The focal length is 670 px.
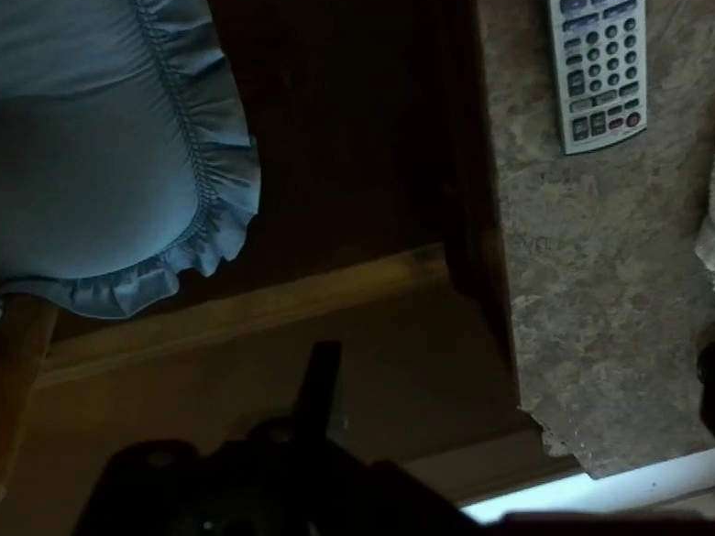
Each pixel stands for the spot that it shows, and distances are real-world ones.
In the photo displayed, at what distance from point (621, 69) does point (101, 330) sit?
94.4 centimetres

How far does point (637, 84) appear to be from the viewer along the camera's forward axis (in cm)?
35.9

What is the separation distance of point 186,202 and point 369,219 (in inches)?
21.85

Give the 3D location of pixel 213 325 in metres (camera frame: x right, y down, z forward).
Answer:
(-0.222, 0.090, 1.059)

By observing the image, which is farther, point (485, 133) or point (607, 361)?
point (607, 361)

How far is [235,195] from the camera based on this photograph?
0.502m

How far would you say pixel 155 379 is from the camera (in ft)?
3.338

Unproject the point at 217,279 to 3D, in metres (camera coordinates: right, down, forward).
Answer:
(-0.217, 0.019, 1.068)

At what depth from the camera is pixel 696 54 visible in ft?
1.208

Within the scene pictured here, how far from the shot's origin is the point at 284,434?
0.115 metres

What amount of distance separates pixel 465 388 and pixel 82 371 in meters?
0.612

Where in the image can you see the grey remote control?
[602,57]

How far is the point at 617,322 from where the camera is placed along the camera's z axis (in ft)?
1.548

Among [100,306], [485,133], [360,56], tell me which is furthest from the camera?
[360,56]

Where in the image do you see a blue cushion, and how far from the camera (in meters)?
[12,125], 0.451 meters

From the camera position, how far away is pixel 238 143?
482 millimetres

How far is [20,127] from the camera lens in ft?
1.478

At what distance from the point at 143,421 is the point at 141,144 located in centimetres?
59.1

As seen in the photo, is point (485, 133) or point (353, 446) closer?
point (485, 133)
